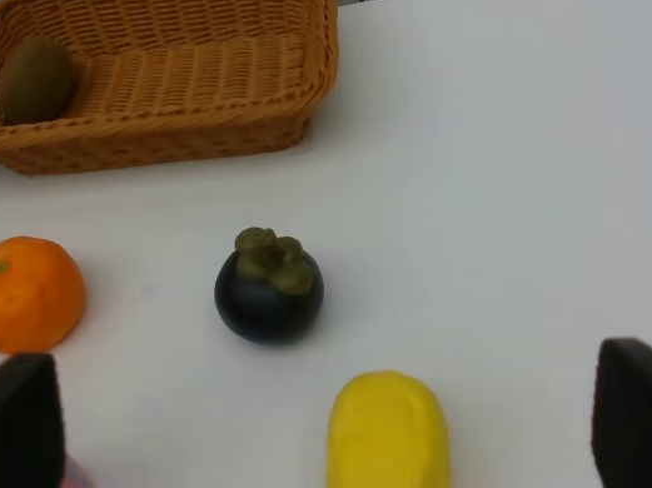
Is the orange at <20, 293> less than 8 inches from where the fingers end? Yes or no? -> No.
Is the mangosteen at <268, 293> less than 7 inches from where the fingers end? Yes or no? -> No.
